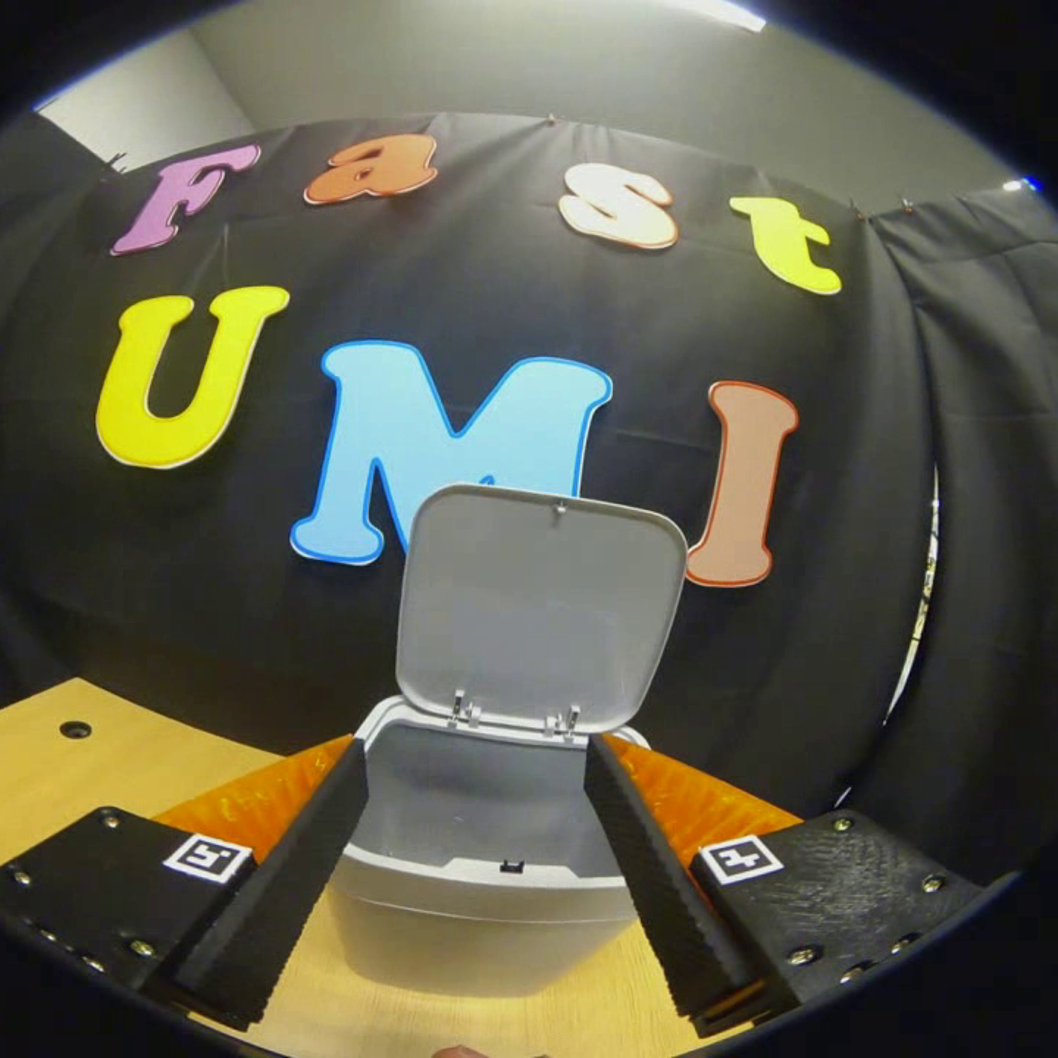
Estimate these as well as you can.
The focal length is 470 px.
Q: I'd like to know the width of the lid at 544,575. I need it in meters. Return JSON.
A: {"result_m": 0.185}
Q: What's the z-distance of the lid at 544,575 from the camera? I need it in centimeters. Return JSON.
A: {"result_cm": 29.6}
